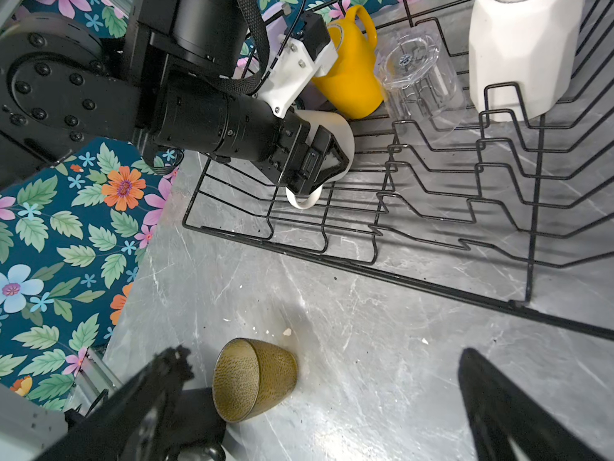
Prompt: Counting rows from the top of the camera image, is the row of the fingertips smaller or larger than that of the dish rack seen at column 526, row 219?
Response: Larger.

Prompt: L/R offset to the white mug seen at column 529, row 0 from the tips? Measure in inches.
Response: 6.0 inches to the right.

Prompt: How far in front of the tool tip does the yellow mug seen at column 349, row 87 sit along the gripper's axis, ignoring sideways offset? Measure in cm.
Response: ~30.7 centimetres.

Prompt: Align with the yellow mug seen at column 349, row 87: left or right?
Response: Right.

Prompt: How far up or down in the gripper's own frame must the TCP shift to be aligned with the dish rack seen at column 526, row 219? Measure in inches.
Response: 1.8 inches down.

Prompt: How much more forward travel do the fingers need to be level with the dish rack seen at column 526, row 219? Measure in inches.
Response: ~6.7 inches.

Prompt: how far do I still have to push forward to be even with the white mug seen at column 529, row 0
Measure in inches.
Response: ~6.8 inches.

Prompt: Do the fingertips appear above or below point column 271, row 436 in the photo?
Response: Above.

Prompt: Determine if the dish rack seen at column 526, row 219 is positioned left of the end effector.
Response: No.

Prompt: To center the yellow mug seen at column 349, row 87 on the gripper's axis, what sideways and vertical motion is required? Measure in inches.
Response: 1.8 inches to the right, then 2.0 inches up.

